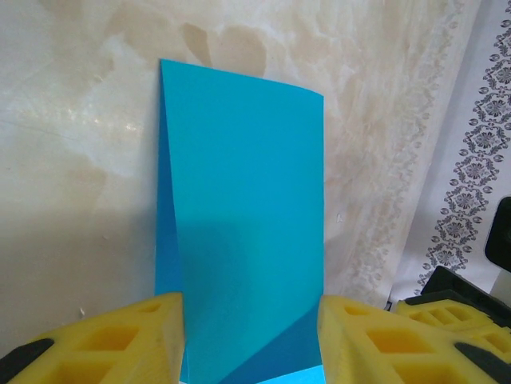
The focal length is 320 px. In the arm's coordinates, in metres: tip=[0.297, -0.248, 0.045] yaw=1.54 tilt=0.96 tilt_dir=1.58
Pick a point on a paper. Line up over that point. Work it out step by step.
Paper: at (240, 188)
Where the gripper would land: (218, 291)
Gap right in the picture ≈ 0.019 m
Gap up in the picture ≈ 0.028 m
Picture right, in the arm's axes = (cos(yaw), sin(yaw)) = (cos(1.54), sin(1.54)) = (0.031, 1.000)
Picture up, in the arm's axes = (-sin(yaw), cos(yaw)) = (-1.000, 0.031)
Move = gap right × picture right + gap up × picture up = 0.019 × (0.031, 1.000) + 0.028 × (-1.000, 0.031) = (-0.027, 0.020) m
Goal = tip + move = (0.297, -0.248) + (-0.027, 0.020) = (0.270, -0.228) m
Length of the move = √((-0.027)² + 0.020²) = 0.034 m
Lined up before the move (within 0.02 m)? 0.034 ≥ 0.02, so no
